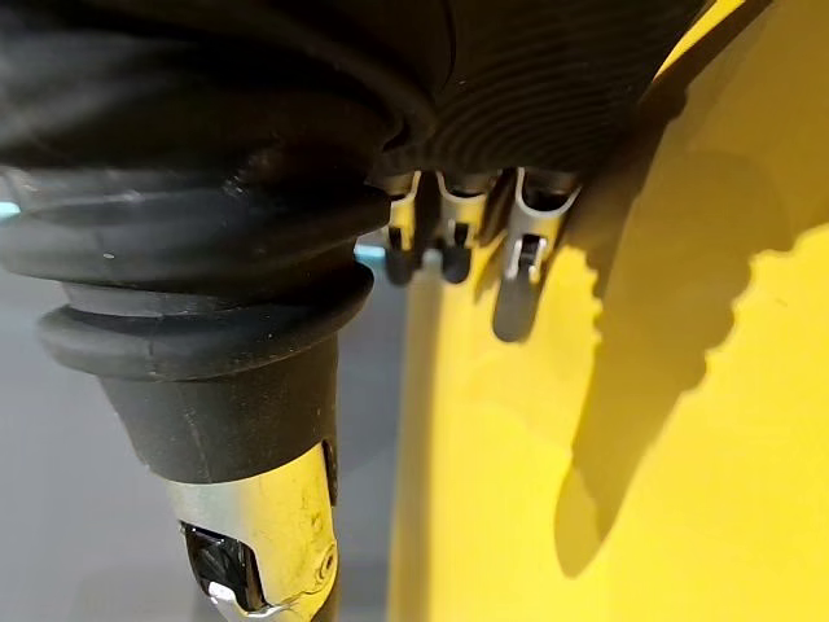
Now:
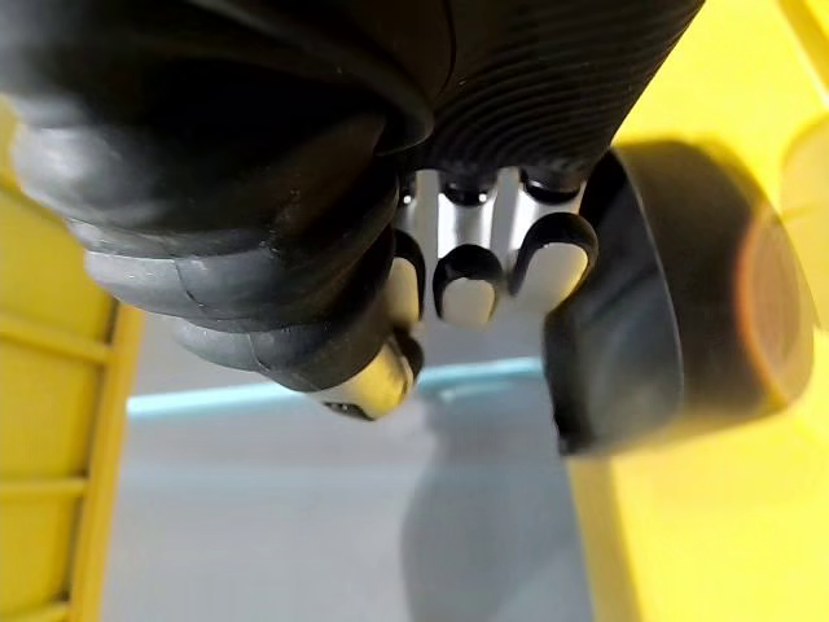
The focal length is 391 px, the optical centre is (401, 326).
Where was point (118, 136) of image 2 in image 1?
on the gripper
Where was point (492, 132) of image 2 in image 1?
on the gripper
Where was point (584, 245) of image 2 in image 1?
moved
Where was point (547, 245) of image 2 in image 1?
moved
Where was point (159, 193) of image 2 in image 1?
on the gripper
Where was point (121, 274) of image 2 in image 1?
moved
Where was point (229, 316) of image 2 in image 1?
on the gripper
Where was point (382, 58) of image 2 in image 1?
on the gripper
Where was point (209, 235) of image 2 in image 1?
on the gripper
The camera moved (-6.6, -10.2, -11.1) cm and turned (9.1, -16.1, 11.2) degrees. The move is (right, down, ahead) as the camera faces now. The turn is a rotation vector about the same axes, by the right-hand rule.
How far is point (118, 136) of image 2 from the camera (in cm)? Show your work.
In image 1: it moves with the camera, so can't triangulate
Depth ≈ 4.5 cm
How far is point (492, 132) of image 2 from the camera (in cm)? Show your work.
In image 1: it moves with the camera, so can't triangulate
Depth ≈ 7.6 cm
